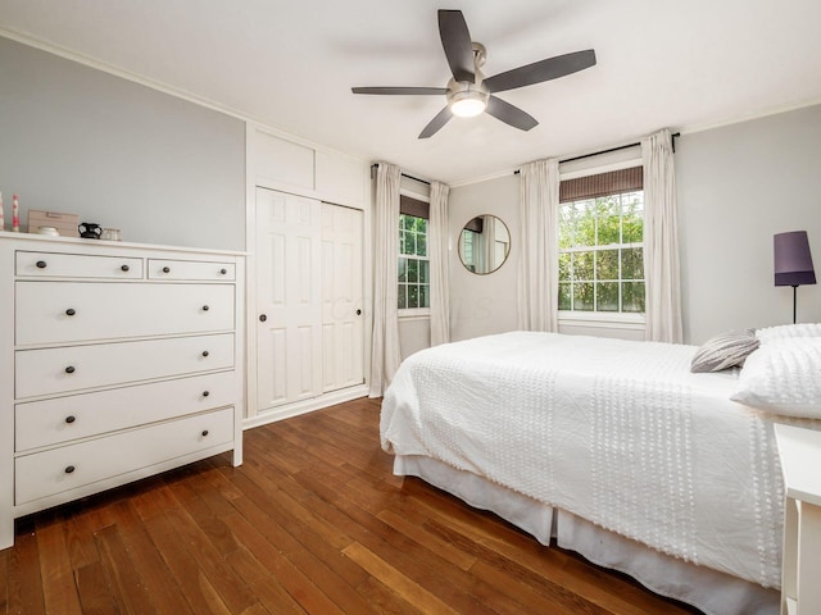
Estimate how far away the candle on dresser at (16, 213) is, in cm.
171.1
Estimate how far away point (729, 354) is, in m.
1.472
